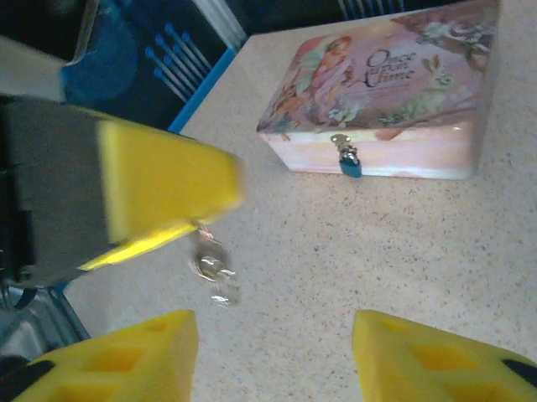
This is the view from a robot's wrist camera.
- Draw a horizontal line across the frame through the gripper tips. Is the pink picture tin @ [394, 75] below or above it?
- In the frame, the pink picture tin @ [394, 75] is above the gripper tips.
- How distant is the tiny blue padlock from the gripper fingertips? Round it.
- Looks like 31 cm.
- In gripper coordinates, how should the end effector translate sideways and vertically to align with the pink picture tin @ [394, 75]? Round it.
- It's 13 cm to the right and 4 cm up.
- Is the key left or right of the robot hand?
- Hmm, left.
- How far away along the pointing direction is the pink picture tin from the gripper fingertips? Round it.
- About 30 cm along the axis.
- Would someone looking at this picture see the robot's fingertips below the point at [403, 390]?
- No.
